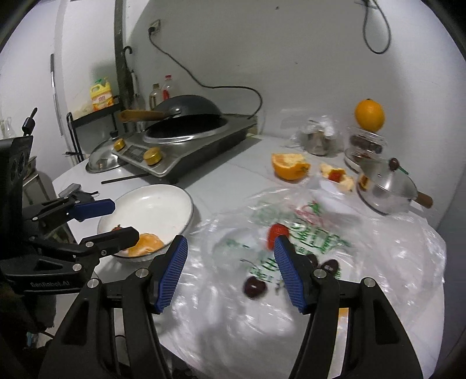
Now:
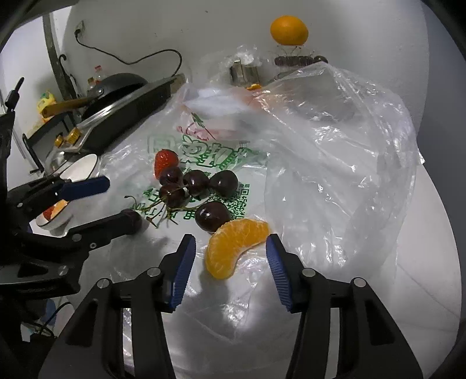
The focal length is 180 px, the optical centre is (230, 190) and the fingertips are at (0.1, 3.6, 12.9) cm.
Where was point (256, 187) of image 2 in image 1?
[344, 272]
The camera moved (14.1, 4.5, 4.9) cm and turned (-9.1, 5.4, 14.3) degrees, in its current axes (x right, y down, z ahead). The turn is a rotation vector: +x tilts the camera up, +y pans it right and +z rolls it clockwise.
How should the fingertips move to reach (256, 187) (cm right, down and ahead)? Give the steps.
Same point in image 1: (344, 272)
Lens distortion: too large to triangulate
Depth ≈ 18.4 cm
Right of the camera = (x − centre x) × depth / focal length = (256 − 230) × 18.4 / 180 = 2.7 cm
Down from the camera = (y − centre y) × depth / focal length = (187 − 190) × 18.4 / 180 = -0.3 cm
From the fingertips = (right, down, depth) − fingertips = (2.7, -0.3, 18.4) − (0.1, 3.6, 12.9) = (2.6, -3.9, 5.5) cm
Is that point where the fingertips would close? no
